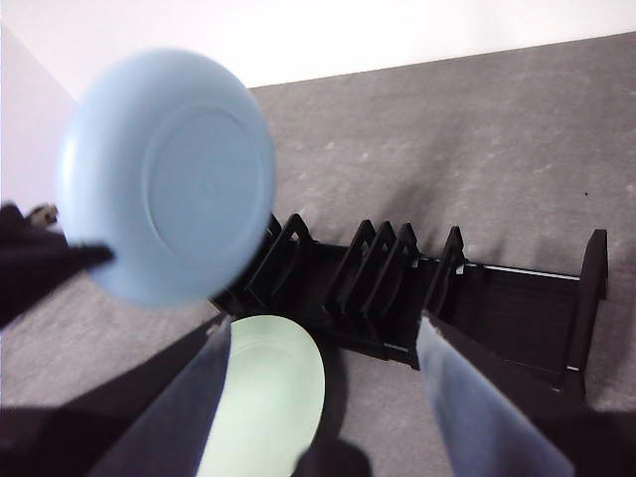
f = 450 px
**Question:** So how far away from us is the rack at [418, 288] in this picture, in mm?
**Answer:** about 448 mm

**Question:** What distance is the point at [587, 165] from the camera at, in mm?
**Answer:** about 480 mm

**Question:** For this image, determine the depth of the green plate at [264, 397]. (in mm)
**Answer:** about 458 mm

**Question:** Distance between the green plate at [264, 397] and the rack at [418, 288] please
(in mm)
**Answer:** about 192 mm

**Question:** Looking at this photo, what's the depth of the point at [573, 443], in mm?
**Answer:** about 66 mm

